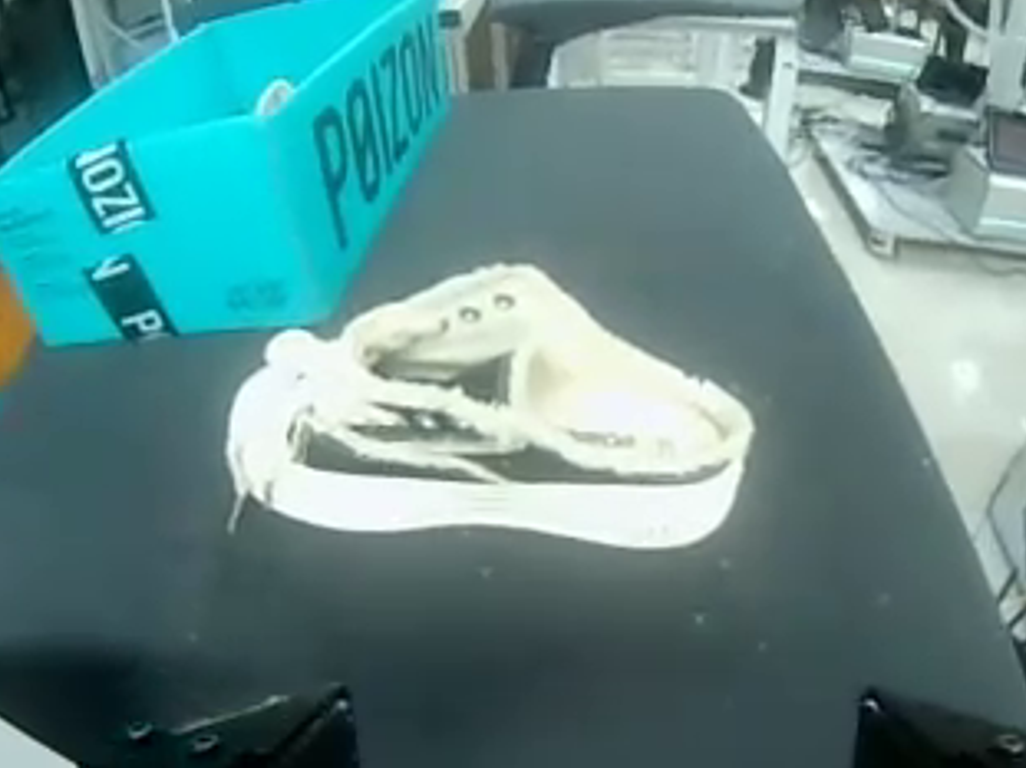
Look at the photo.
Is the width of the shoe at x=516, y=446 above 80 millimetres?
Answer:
Yes.
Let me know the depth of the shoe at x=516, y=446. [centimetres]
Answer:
27.1 centimetres.
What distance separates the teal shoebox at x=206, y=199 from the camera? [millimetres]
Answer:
361 millimetres.
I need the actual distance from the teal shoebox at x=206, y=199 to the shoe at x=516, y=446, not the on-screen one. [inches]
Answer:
10.6 inches.
